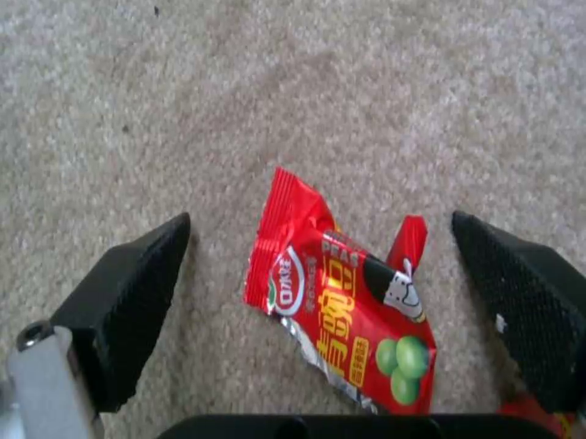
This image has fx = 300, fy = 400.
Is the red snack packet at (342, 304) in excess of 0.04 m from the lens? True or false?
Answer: true
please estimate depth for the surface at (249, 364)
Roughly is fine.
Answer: 0.12 m
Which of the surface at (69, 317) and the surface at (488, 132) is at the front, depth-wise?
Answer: the surface at (69, 317)
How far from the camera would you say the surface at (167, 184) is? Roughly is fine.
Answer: 0.14 m
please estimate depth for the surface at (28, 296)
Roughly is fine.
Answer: 0.13 m
